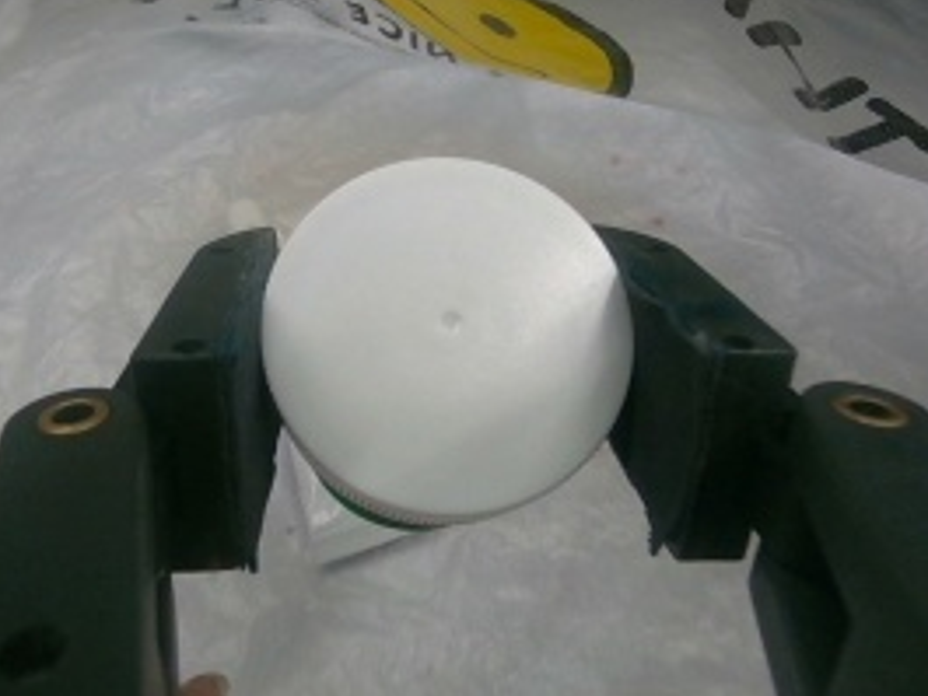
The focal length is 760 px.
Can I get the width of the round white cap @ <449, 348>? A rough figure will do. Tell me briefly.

My estimate is 4 cm.

